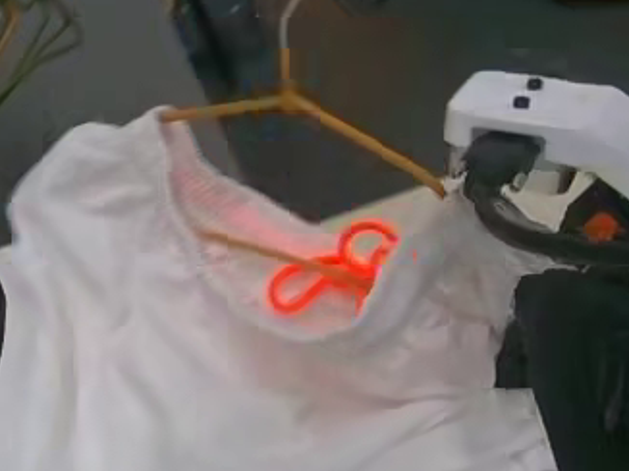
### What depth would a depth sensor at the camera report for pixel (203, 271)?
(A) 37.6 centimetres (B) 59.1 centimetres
A

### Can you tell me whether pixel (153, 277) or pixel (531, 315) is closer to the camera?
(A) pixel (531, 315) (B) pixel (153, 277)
A

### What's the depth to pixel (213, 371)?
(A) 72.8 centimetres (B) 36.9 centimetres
B

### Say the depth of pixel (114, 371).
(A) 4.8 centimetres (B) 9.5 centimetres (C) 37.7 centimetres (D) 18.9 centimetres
C

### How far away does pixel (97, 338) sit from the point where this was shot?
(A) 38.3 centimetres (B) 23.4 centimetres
A

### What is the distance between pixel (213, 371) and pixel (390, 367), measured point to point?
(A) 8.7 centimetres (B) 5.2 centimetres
A

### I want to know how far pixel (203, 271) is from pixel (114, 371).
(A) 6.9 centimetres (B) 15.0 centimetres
A

